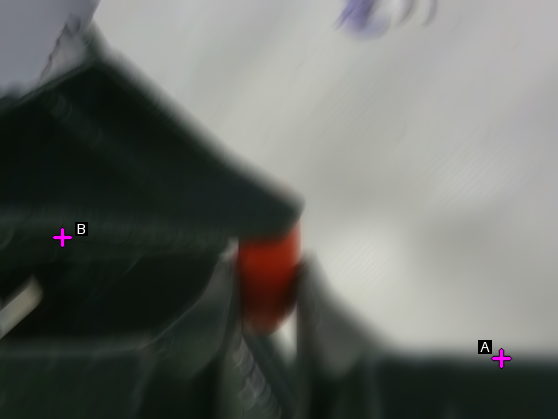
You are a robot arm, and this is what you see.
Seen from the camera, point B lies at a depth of 11 cm.
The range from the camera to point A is 3 cm.
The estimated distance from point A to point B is 10 cm.
